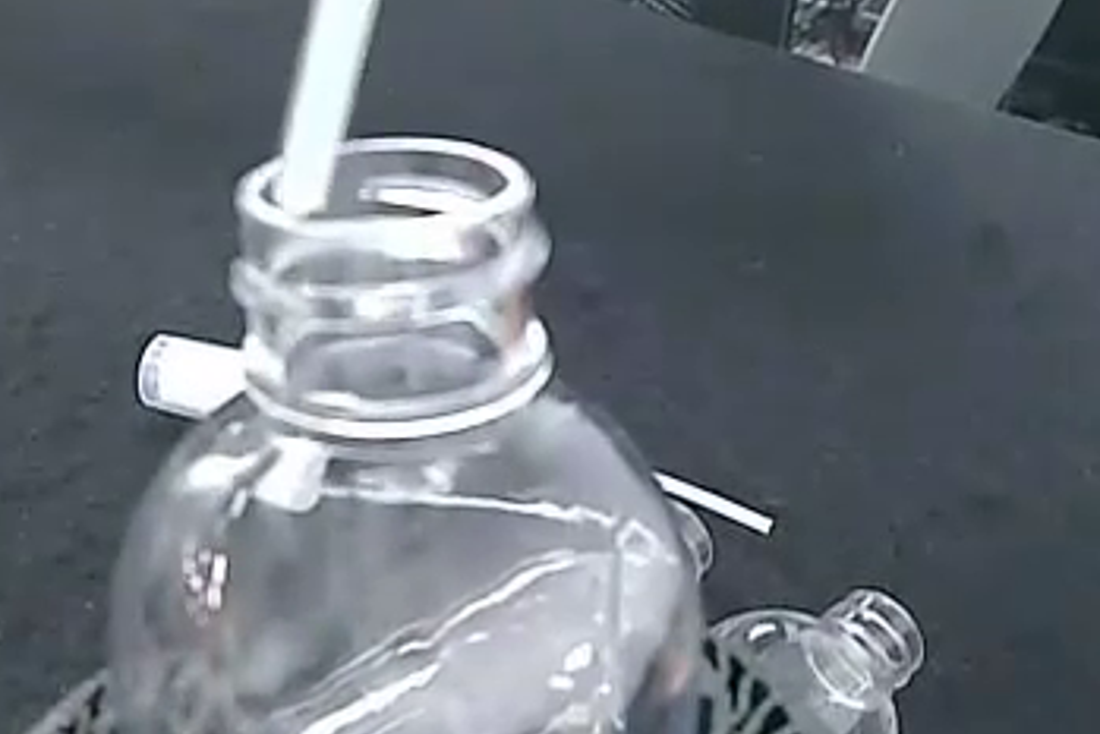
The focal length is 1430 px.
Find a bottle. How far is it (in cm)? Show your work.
Pixel: (408, 596)
Endpoints: (115, 669), (698, 669)
Span in the image = 698 − 115 = 583 px
True span ≈ 5.5 cm
Depth = focal length × true span ÷ span in the image = 1430 × 5.5 ÷ 583 = 13.5 cm
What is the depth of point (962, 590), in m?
0.370
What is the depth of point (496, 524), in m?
0.128
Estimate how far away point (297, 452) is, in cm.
12.5
